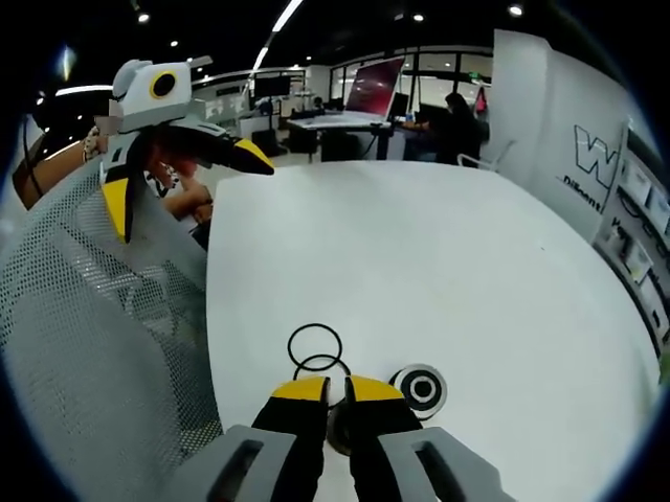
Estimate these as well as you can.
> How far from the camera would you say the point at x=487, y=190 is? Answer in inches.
21.2
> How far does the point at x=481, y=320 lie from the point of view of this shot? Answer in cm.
19.2
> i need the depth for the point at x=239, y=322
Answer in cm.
17.9
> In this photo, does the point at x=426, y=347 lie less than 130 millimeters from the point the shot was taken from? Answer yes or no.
No
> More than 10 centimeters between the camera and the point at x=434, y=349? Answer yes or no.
Yes
